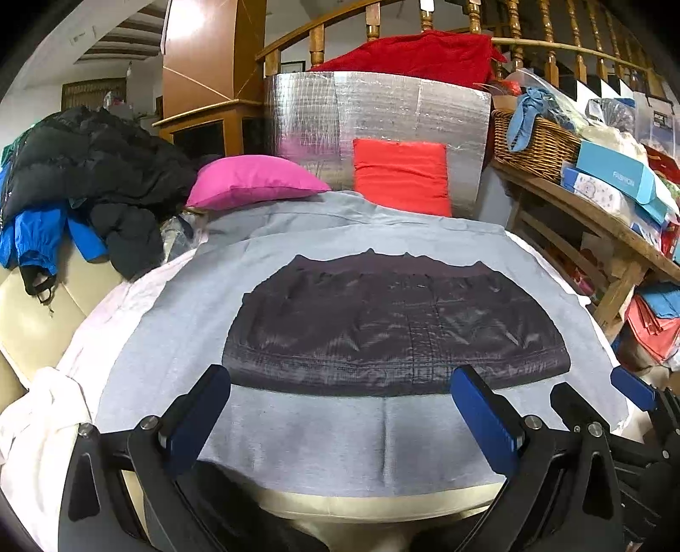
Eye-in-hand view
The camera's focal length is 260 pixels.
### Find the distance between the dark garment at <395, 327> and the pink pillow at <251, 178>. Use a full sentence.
A straight line from the dark garment at <395, 327> to the pink pillow at <251, 178> would be 540 millimeters long.

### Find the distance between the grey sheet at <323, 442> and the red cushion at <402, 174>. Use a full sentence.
A straight line from the grey sheet at <323, 442> to the red cushion at <402, 174> would be 962 millimeters long.

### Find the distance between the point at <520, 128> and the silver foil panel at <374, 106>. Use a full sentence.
A straight line from the point at <520, 128> to the silver foil panel at <374, 106> would be 601 millimeters long.

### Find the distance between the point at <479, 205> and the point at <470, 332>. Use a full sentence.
A straight line from the point at <479, 205> to the point at <470, 332> would be 1020 millimeters long.

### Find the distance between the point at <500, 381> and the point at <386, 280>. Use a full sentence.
A straight line from the point at <500, 381> to the point at <386, 280> would be 260 millimeters long.

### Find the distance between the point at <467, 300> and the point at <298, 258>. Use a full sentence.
A straight line from the point at <467, 300> to the point at <298, 258> would be 329 millimeters long.

